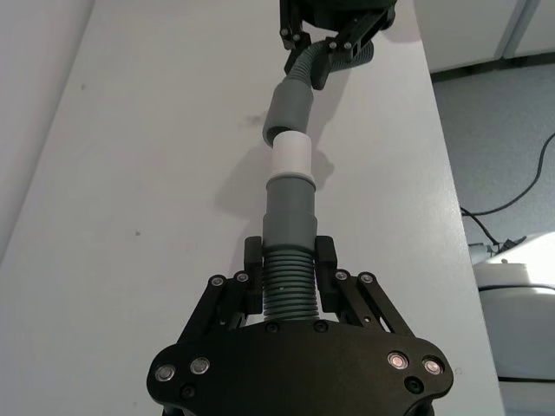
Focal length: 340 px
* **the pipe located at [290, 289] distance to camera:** 15.8 centimeters
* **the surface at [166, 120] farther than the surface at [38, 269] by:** 5.6 centimeters
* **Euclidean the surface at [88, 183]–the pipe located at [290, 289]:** 32.6 centimeters
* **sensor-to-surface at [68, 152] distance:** 41.2 centimeters
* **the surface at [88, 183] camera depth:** 38.8 centimeters
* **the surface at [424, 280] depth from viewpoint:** 28.0 centimeters
